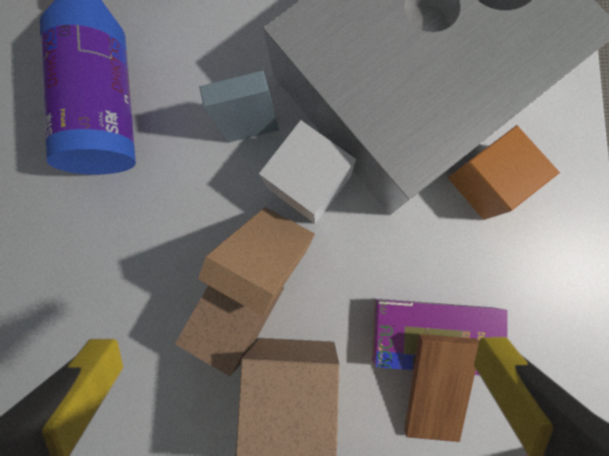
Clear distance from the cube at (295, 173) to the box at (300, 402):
10 cm
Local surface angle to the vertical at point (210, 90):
90 degrees
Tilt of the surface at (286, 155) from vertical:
90 degrees
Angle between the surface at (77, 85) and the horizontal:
18 degrees
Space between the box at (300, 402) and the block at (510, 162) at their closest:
16 cm
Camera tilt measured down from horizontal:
83 degrees
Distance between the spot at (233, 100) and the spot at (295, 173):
7 cm
